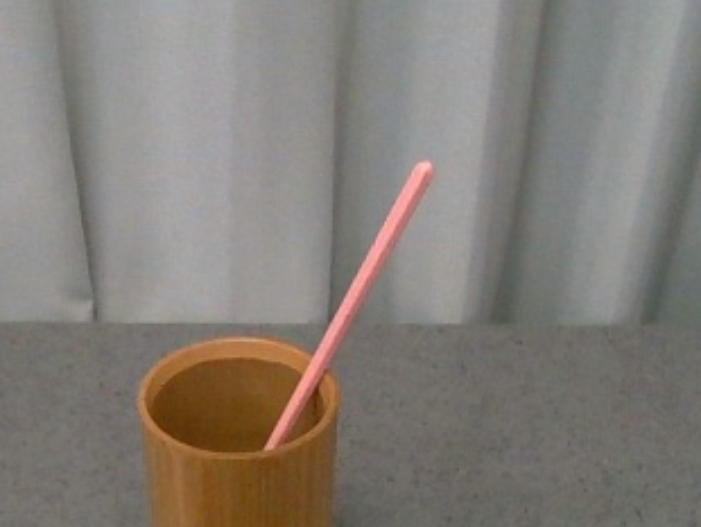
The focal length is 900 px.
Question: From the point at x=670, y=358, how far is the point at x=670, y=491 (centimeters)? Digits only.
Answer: 14.0

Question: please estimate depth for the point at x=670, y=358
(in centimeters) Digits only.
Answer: 64.0

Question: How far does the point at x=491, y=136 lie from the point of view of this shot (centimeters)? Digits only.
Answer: 60.6

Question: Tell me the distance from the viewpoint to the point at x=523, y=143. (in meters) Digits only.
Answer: 0.666

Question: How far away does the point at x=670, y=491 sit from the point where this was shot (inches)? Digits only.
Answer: 20.5

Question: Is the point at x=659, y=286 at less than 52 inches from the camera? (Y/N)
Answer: Y.

